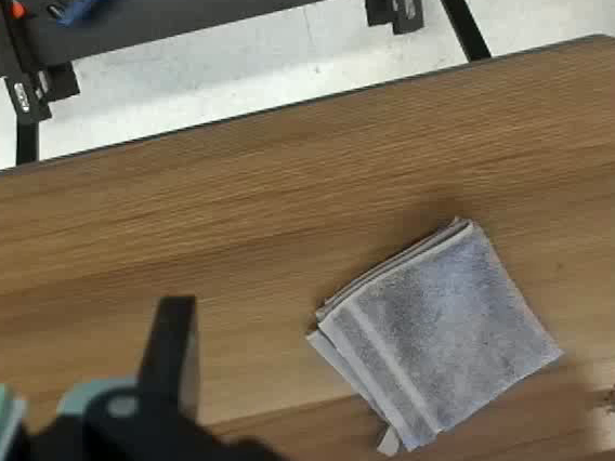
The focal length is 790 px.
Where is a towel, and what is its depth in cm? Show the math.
Pixel: (428, 334)
Edges: (352, 387), (511, 282)
Size in pixels = √((511 − 352)² + (387 − 282)²) = 191 px
Real size ≈ 17.7 cm
Distance = focal length × real size / size in pixels = 790 × 17.7 / 191 = 73.2 cm
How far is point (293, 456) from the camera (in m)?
0.802
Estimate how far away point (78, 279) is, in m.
0.703
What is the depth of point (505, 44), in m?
1.370
